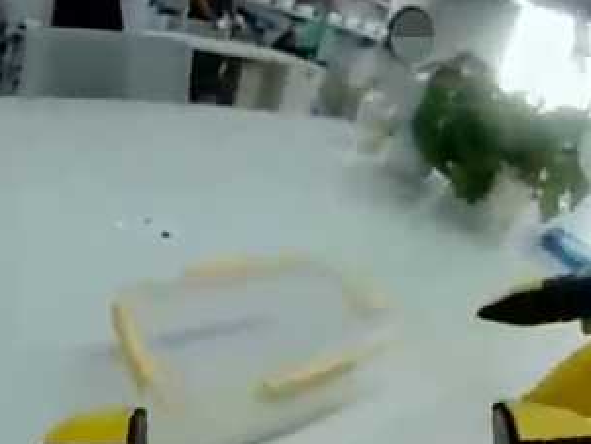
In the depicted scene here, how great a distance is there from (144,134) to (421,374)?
2.045ft

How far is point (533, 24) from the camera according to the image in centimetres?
429.7

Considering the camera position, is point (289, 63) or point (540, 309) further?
point (289, 63)

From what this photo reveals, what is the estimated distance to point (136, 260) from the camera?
1.294 feet

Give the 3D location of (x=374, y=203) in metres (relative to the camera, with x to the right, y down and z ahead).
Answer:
(0.133, -0.032, 0.698)

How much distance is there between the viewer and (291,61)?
10.449 feet

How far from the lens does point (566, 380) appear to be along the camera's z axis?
13.0 cm

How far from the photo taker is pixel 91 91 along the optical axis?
866mm

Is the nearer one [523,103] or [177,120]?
[523,103]

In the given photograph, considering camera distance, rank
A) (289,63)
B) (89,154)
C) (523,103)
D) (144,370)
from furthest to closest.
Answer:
1. (289,63)
2. (523,103)
3. (89,154)
4. (144,370)

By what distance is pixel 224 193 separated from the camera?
0.587m

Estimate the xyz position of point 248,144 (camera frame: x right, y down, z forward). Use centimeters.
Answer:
(-9.5, -15.5, 82.5)

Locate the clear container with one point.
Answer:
(238,348)

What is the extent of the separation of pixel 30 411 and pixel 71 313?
10.4 cm

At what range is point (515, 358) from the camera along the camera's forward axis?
39.1 cm

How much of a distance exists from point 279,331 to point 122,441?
28.3cm

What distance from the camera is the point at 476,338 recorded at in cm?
41.2

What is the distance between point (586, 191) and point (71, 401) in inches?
34.71
